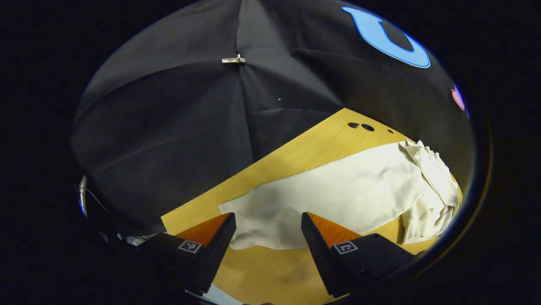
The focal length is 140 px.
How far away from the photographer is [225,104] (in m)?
0.500

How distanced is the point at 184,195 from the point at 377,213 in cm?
78.9

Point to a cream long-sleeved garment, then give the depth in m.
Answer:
(346, 192), 0.211 m

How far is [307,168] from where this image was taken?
0.887 feet

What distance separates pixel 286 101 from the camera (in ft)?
1.875

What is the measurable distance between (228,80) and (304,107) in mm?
362

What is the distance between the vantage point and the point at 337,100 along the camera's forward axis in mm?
510

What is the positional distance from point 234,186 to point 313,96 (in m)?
0.536

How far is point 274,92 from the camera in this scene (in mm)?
544

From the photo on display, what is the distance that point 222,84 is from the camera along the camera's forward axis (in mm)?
450

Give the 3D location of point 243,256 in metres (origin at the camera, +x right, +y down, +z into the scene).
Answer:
(-0.037, 0.157, 0.137)

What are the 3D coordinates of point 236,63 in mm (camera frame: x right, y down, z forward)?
(-142, -431, 421)

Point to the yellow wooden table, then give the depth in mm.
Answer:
[296,148], 326 mm

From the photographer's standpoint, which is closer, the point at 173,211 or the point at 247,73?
the point at 173,211

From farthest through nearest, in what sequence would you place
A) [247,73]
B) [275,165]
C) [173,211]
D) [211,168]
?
1. [211,168]
2. [247,73]
3. [275,165]
4. [173,211]

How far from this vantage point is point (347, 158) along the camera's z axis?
0.919 feet

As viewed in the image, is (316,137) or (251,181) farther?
(316,137)

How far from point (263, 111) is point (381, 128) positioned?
51.4cm

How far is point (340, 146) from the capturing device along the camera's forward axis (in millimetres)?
320
